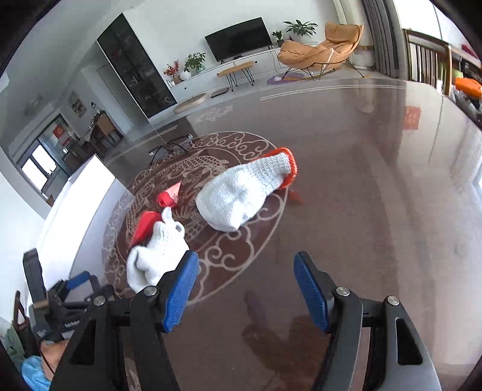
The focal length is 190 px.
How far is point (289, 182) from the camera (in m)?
0.18
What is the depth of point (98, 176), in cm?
39.8
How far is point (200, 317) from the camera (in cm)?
14.7
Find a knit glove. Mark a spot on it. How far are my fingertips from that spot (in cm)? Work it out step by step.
Where the fingertips would meet: at (245, 257), depth ≈ 12.9 cm
Knit glove: at (231, 198), depth ≈ 17.4 cm
Ahead = object depth − fingertip depth = 17.4 − 12.9 = 4.5 cm
Right of the fingertips ≈ -1.3 cm
Down from the fingertips ≈ -4.3 cm
Total distance = √(ahead² + right² + down²) = √(4.5² + (-1.3)² + (-4.3)²) = 6.4 cm
